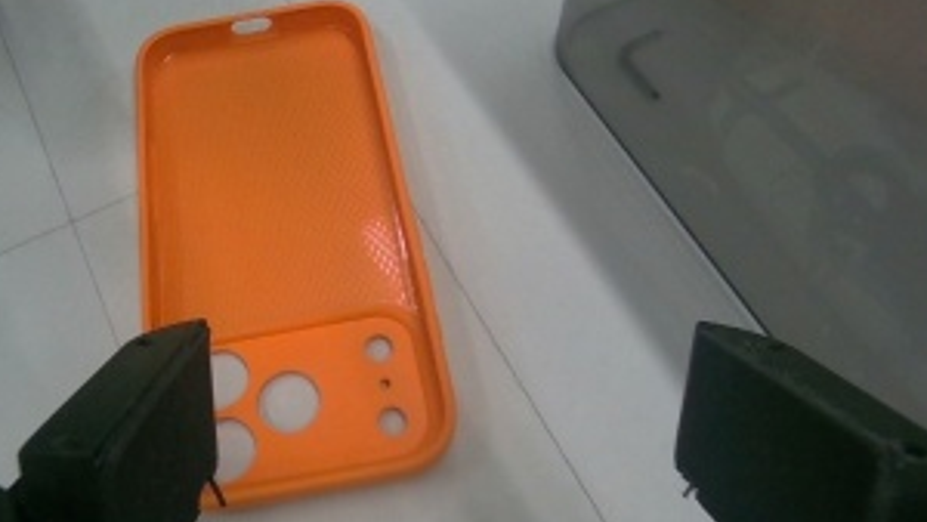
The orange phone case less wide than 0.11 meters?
yes
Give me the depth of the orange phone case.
0.195 meters
